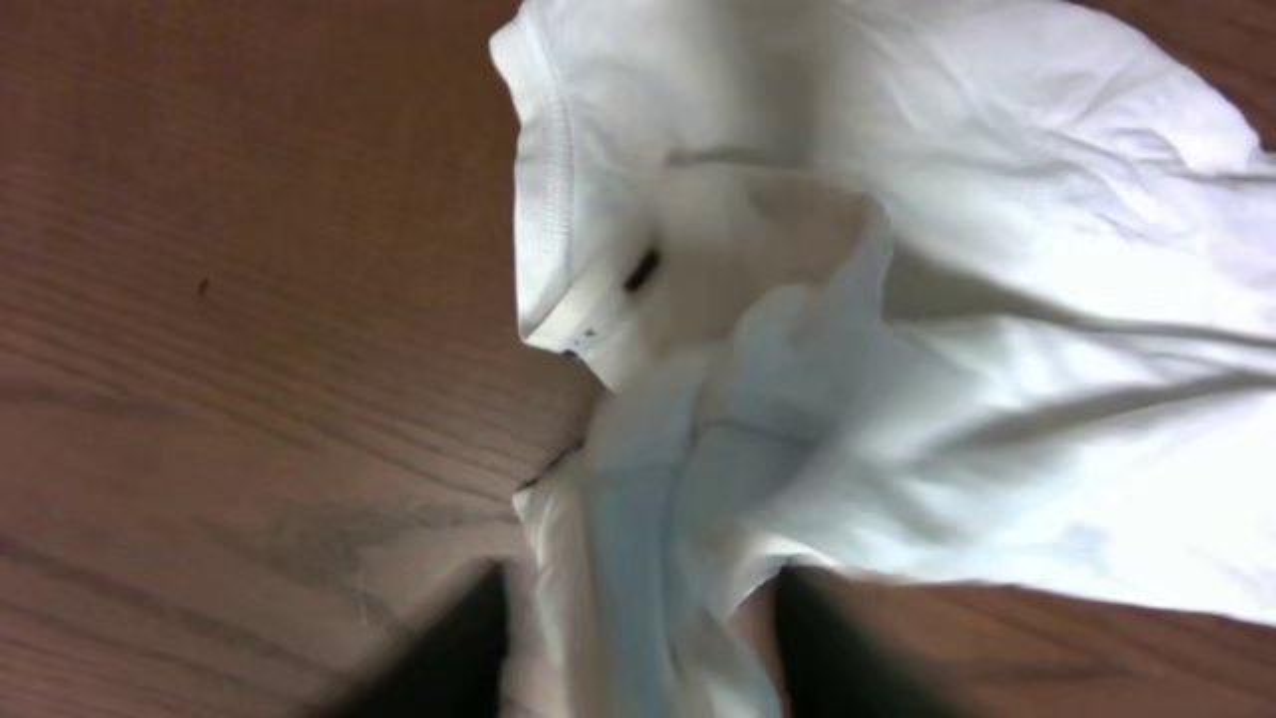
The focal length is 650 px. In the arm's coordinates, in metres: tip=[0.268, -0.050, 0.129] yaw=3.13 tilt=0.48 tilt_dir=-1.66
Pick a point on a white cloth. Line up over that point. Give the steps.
White cloth: at (971, 409)
Where the gripper would land: (625, 462)
Error right in the image ≈ 0.126 m
Error up in the image ≈ 0.018 m
Image right, in the arm's axes = (cos(yaw), sin(yaw)) = (cos(3.13), sin(3.13)) = (-1.000, 0.012)
Image up, in the arm's axes = (-sin(yaw), cos(yaw)) = (-0.012, -1.000)
Move = error right × image right + error up × image up = 0.126 × (-1.000, 0.012) + 0.018 × (-0.012, -1.000) = (-0.126, -0.016) m
Target = tip + move = (0.268, -0.050) + (-0.126, -0.016) = (0.142, -0.066) m
Length of the move = √((-0.126)² + (-0.016)²) = 0.127 m
Lined up before moving (within 0.02 m)? 0.127 ≥ 0.02, so no
